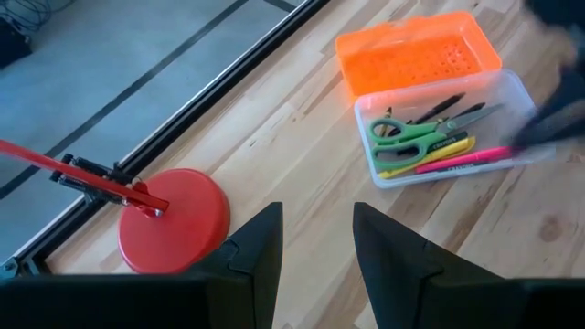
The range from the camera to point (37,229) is 1480mm.
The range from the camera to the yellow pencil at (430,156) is 378mm.
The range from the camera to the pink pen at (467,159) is 371mm.
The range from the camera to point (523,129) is 248mm.
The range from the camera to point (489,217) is 350mm.
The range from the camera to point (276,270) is 92mm.
